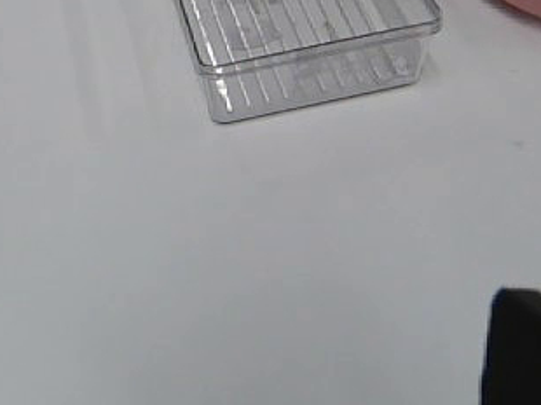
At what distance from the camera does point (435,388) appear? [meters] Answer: 0.386
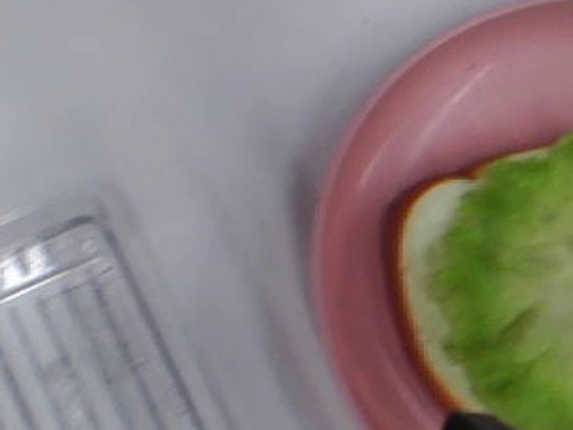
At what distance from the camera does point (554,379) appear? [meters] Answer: 0.330
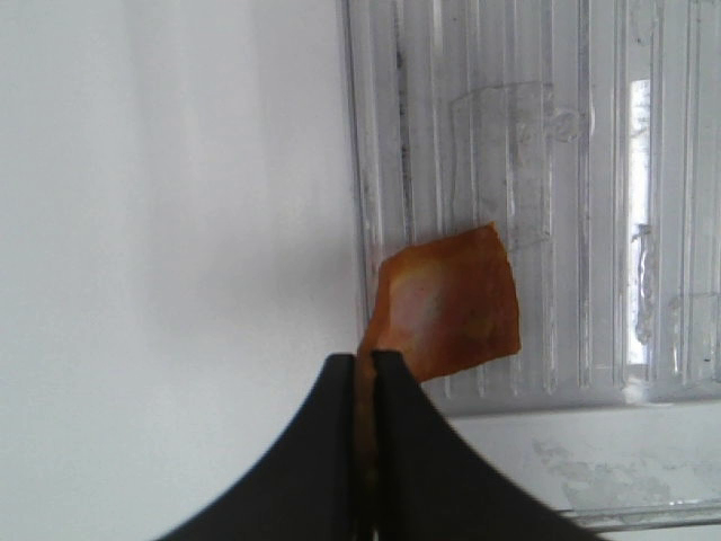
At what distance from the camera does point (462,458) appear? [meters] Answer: 0.078
